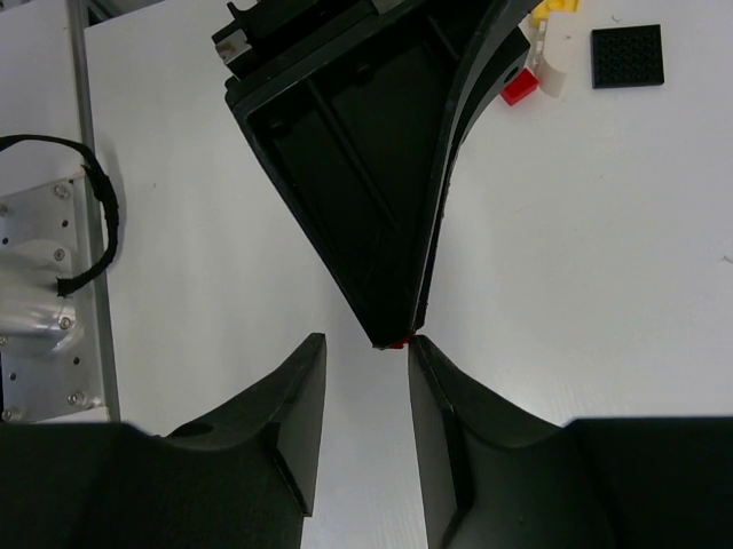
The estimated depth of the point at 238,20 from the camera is 120 mm.
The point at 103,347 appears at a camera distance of 364 mm.
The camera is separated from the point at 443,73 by 127 mm.
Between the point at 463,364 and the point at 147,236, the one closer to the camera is the point at 463,364.
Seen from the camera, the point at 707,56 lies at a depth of 325 mm.
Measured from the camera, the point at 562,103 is 337 mm away.
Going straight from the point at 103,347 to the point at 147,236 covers 97 mm.
